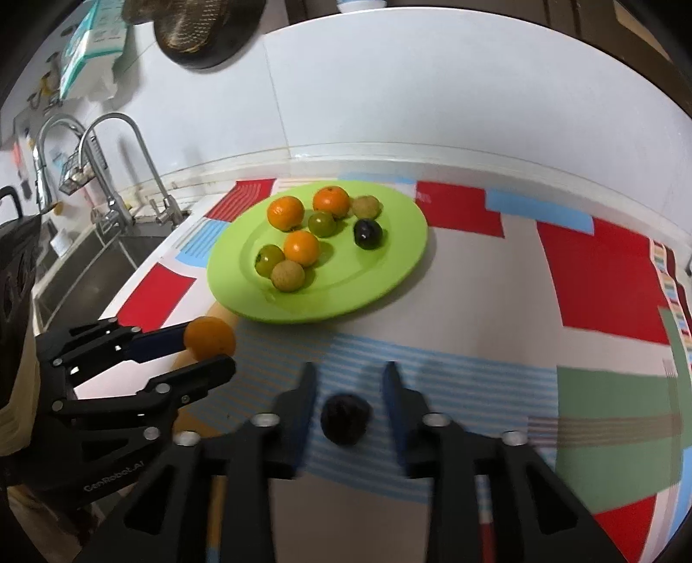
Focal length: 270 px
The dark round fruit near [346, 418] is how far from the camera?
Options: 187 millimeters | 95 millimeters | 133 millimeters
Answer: 133 millimeters
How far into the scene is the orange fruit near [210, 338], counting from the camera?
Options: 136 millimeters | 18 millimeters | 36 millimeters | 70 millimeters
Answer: 136 millimeters
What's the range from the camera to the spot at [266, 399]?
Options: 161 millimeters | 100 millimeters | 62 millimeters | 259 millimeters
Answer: 161 millimeters
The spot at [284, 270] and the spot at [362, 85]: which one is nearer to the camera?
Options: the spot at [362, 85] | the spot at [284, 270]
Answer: the spot at [284, 270]
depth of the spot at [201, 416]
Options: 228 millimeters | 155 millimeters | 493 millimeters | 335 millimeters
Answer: 155 millimeters
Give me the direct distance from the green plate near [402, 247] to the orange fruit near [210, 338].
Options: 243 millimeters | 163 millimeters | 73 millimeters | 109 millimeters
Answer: 163 millimeters
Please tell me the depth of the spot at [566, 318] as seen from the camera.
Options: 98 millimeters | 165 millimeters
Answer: 165 millimeters
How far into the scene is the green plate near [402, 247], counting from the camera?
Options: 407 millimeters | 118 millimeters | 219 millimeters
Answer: 219 millimeters
